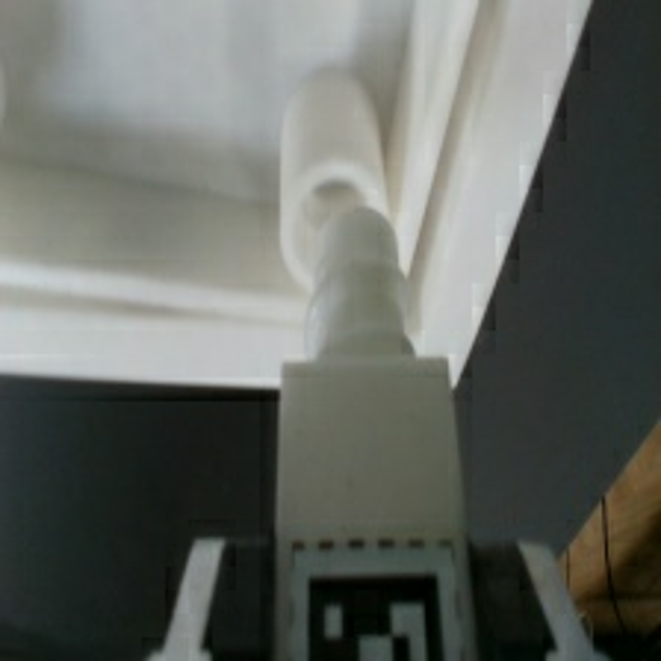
I'd like the distance from the camera to the point at (237, 503).
Somewhere near 0.263 m.
How far does the camera sit from the point at (624, 579)?
1.994 m from the camera.
What is the depth value of the point at (184, 367)?
That's 0.164 m.
